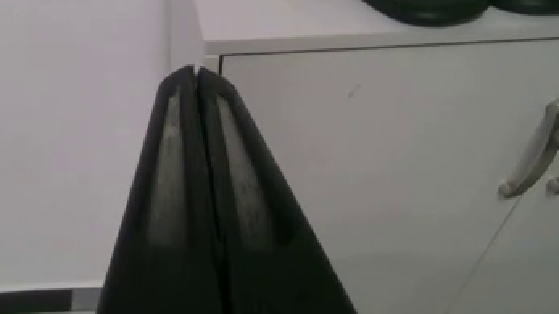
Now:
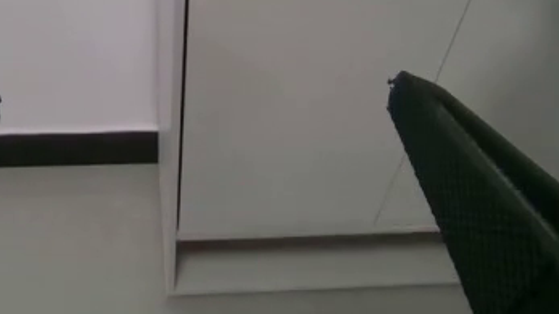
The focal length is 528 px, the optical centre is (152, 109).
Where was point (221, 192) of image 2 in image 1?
out of view
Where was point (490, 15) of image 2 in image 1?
[481, 307]
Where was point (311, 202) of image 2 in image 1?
out of view
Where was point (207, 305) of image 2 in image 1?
out of view
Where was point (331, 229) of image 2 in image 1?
out of view
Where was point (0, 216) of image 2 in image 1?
out of view
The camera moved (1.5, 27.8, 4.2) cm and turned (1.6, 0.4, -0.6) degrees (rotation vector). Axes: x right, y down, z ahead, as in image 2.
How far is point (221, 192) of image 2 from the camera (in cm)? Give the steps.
Same point in image 1: out of view, so can't triangulate
Estimated depth: about 55.2 cm
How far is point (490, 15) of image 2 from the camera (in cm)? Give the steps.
Same point in image 1: (481, 307)
Lens distortion: small
Without the rotation = (481, 307) rotated by (-1.6, -0.4, 0.6) degrees = (477, 327)
Shift in y = 327 - 15 = 312 px
Pixels from centre = 327 - 109 = 218 px
Depth = (focal length * move down - pixels from centre * move ahead) / shift = (528 * 27.8 - 218 * 4.2) / 312 = (14678.4 - 915.6) / 312 = 13762.8 / 312 = 44.1 cm
